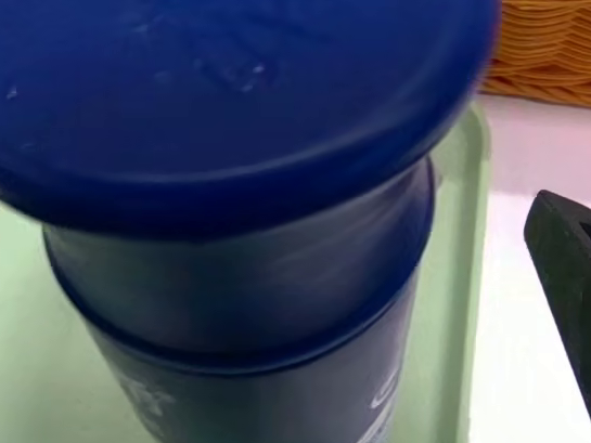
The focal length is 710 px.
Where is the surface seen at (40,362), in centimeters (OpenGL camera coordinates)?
(-8.6, -4.7, -22.5)

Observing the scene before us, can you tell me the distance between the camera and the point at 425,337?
22.9cm

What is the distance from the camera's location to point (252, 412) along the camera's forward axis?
0.085 metres

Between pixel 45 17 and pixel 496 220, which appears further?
pixel 496 220

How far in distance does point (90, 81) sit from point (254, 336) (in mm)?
31

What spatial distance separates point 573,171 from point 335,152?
23.8cm

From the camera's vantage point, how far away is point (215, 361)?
73 mm

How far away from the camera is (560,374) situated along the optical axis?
0.738ft

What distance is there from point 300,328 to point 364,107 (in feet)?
0.093

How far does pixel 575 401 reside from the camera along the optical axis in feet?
0.722

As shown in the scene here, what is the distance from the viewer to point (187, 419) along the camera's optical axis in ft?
0.292

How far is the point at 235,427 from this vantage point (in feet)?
0.291

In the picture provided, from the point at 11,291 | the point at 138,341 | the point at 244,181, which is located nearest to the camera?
the point at 244,181

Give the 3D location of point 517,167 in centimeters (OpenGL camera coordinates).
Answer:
(7.9, 1.9, -26.9)

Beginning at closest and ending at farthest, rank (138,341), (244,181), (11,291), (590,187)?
(244,181), (138,341), (11,291), (590,187)

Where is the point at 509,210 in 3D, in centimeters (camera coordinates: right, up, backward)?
(7.3, 0.3, -25.9)

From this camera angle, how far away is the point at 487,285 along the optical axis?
0.794 feet

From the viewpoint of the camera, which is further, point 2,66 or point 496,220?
point 496,220

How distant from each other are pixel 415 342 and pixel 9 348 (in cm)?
13.5

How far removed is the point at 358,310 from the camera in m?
0.074

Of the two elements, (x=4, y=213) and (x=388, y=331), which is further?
(x=4, y=213)

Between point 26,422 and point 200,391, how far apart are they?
16.0 centimetres

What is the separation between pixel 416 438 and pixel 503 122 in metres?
0.130
